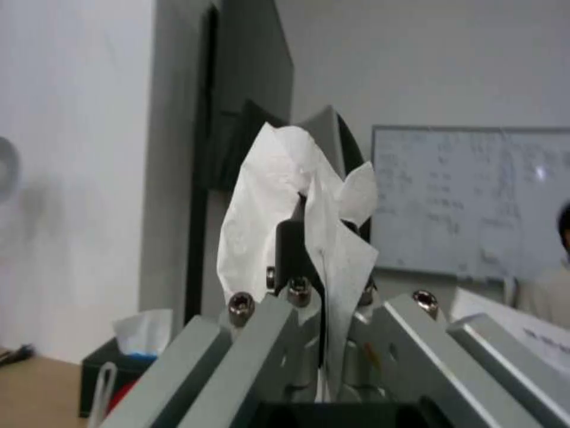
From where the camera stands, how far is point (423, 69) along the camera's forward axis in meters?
2.441

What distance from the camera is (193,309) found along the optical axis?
2.877ft

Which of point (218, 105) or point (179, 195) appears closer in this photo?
point (218, 105)

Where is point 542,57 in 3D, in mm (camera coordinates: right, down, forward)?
(2004, -925, 2255)

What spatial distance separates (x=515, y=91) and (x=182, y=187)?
2.658 metres

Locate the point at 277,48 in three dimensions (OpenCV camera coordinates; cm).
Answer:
(-3.7, -52.4, 121.5)

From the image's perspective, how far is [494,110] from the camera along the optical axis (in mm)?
2346

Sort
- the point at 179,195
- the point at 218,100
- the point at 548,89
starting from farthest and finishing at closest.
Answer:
the point at 548,89, the point at 179,195, the point at 218,100

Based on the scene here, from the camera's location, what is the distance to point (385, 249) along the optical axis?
2611mm

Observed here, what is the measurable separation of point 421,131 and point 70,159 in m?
2.518

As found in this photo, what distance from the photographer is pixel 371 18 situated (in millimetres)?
2509

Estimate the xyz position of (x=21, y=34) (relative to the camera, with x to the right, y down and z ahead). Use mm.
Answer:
(-762, -388, 828)

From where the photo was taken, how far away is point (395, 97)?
2.489 meters

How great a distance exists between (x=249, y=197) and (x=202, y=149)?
735mm

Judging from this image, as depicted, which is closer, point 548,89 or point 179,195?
point 179,195

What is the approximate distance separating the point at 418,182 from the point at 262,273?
8.873 feet

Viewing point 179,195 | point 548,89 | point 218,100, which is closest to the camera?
point 218,100

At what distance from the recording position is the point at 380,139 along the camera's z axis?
2600mm

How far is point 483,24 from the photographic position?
2.343 m

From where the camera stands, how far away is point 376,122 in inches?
99.49

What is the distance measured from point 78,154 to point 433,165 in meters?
2.545

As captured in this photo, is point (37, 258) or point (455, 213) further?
point (455, 213)

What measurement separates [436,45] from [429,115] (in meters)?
0.440
